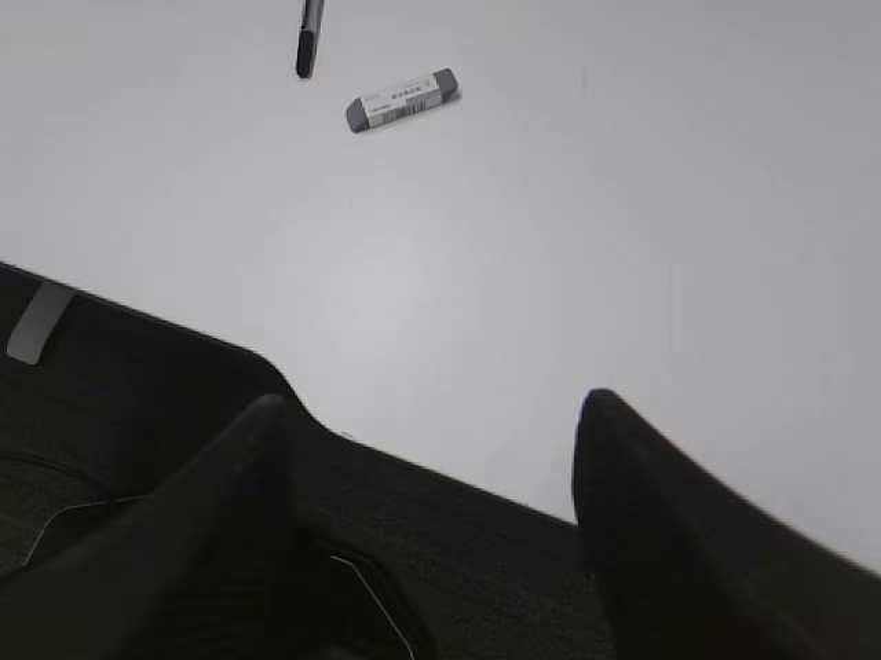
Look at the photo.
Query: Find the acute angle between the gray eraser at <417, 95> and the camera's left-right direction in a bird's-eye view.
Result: Around 21°.
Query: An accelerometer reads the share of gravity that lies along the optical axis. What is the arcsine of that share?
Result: Around 71°.
